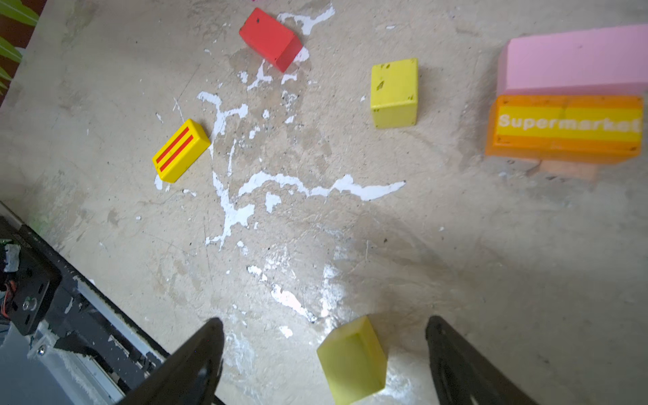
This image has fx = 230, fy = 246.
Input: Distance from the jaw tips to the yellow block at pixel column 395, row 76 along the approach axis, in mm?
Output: 101 millimeters
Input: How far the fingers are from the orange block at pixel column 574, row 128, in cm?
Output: 15.2 centimeters
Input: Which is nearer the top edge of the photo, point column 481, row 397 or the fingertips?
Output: the fingertips
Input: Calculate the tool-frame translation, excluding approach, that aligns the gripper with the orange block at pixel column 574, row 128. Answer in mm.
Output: right: 126 millimeters; up: 67 millimeters
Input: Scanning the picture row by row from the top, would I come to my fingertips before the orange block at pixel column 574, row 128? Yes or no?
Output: no
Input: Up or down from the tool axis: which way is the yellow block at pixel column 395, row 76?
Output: up
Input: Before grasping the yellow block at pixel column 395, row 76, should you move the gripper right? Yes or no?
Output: yes
